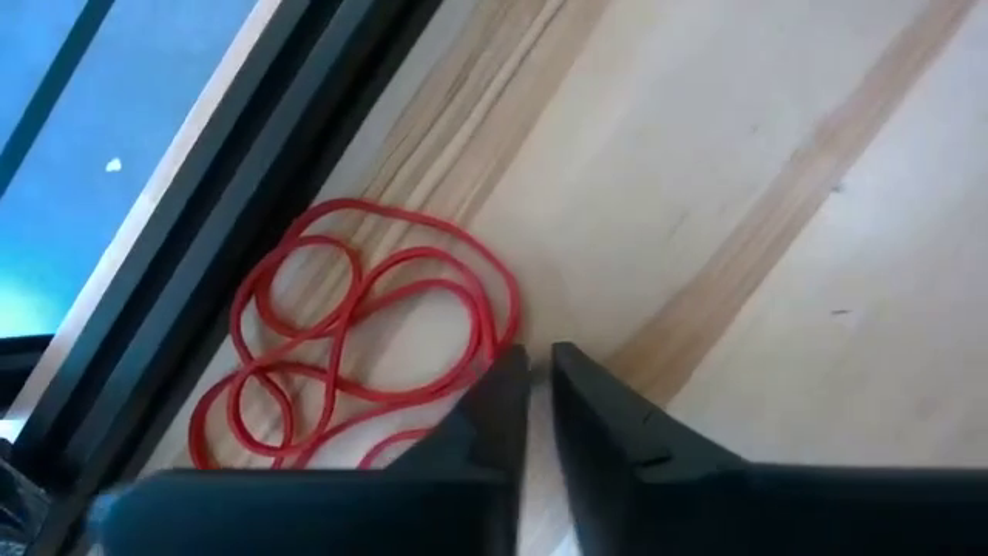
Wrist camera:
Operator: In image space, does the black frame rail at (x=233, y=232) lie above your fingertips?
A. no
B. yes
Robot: B.
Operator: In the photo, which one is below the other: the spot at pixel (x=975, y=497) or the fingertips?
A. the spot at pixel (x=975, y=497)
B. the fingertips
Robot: A.
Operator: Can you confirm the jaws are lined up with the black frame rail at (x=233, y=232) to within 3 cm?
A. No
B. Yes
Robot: A.
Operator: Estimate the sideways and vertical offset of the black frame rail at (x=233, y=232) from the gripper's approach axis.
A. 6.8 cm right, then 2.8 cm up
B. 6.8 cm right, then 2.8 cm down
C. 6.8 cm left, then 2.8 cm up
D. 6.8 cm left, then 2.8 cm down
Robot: C.
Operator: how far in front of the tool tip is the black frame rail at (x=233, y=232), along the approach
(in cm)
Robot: 0.9 cm
